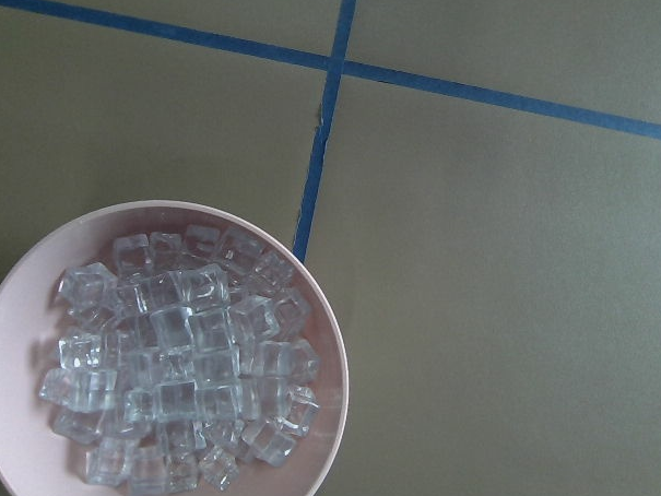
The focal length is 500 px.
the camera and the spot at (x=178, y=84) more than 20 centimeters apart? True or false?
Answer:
true
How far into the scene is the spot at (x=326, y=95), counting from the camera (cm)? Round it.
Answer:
The spot at (x=326, y=95) appears at a camera distance of 36 centimeters.
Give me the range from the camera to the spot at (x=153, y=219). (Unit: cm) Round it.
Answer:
In camera coordinates, the spot at (x=153, y=219) has a depth of 30 centimeters.
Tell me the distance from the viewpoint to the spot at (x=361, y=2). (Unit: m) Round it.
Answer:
Seen from the camera, the spot at (x=361, y=2) lies at a depth of 0.36 meters.
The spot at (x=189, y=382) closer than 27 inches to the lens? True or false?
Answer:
true
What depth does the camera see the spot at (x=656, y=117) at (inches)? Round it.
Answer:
In camera coordinates, the spot at (x=656, y=117) has a depth of 15 inches.
